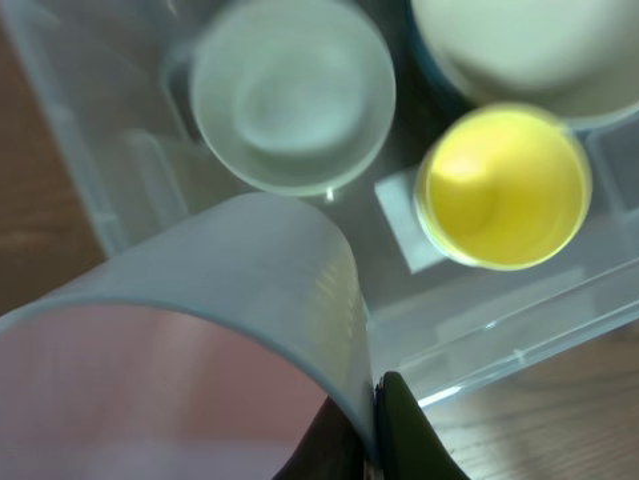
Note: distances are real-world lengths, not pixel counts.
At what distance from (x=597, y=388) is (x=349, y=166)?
0.26 meters

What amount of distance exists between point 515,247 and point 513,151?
52mm

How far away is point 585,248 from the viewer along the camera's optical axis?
312mm

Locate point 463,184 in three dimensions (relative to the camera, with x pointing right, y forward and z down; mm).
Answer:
(94, 274, -36)

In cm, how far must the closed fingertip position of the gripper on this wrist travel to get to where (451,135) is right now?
14.1

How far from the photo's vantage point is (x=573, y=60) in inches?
10.45

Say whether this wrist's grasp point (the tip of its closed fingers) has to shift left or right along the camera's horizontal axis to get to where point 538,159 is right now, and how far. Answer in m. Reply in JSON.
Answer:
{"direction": "right", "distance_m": 0.103}

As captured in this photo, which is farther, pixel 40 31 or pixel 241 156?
pixel 241 156

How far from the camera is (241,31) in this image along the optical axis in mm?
262

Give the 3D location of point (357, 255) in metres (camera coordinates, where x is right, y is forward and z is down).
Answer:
(0.029, 0.325, 0.012)

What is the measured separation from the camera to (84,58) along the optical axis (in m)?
0.23

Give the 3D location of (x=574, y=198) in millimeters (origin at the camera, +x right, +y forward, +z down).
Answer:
(121, 194, -20)

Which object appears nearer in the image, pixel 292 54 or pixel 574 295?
pixel 292 54

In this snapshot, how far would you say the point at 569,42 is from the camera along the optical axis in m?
0.27

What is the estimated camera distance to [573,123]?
21.9 cm

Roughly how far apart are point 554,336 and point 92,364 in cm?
18.3

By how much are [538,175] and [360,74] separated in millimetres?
127

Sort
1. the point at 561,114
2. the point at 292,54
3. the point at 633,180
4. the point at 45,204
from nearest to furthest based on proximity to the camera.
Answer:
the point at 561,114 → the point at 292,54 → the point at 633,180 → the point at 45,204

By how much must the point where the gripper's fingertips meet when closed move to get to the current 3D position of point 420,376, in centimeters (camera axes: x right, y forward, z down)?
(6.9, 23.0, 7.1)

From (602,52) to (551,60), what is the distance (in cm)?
3.0

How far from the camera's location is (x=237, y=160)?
0.27 metres

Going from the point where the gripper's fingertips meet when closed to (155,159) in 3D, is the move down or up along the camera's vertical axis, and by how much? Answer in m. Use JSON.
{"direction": "up", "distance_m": 0.079}

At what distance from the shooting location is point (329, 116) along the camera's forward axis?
0.983 ft

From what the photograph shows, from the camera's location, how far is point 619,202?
30.8cm

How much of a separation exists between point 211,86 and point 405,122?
0.14 m

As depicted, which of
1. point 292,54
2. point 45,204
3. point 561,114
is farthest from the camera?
point 45,204

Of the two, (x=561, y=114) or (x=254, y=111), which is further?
(x=254, y=111)
